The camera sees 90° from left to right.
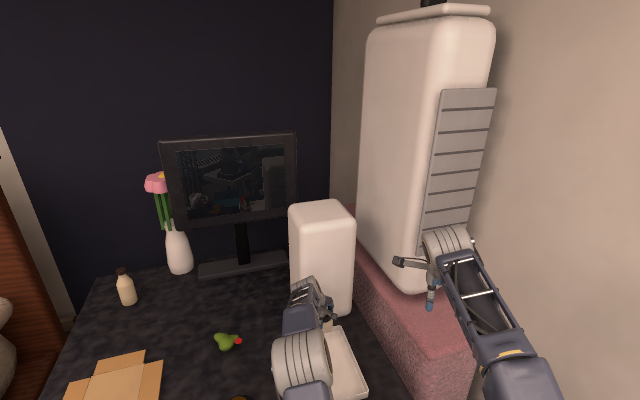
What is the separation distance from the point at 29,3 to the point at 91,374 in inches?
70.29

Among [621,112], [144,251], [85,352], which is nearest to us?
[621,112]

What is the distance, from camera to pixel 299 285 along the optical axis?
0.879m

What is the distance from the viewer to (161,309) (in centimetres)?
134.4

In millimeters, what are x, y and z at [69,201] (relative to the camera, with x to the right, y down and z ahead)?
(-1570, 9, 2003)

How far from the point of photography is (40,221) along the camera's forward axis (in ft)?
6.548

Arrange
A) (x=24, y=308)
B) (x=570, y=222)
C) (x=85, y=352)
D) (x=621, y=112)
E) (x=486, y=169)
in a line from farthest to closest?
(x=24, y=308) → (x=85, y=352) → (x=486, y=169) → (x=570, y=222) → (x=621, y=112)

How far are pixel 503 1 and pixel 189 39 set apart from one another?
1.643 m

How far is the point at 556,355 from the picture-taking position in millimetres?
887

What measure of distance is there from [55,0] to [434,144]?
6.563ft

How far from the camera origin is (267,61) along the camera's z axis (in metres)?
2.043

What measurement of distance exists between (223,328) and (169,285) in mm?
408

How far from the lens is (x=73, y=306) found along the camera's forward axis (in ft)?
7.475

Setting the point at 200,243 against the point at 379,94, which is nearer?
the point at 379,94

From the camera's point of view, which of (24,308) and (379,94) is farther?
(24,308)

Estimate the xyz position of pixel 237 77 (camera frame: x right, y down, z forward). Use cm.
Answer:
(-52.3, -77.6, 202.5)

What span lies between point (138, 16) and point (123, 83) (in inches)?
14.71

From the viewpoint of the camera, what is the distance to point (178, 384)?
1.041 m

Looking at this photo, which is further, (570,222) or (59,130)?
(59,130)

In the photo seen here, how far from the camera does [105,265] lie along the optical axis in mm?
2234

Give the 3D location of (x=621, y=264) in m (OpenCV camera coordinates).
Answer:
(0.672, 0.144, 0.712)

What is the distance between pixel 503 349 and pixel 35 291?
82.85 inches

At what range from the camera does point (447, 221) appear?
1.055 m
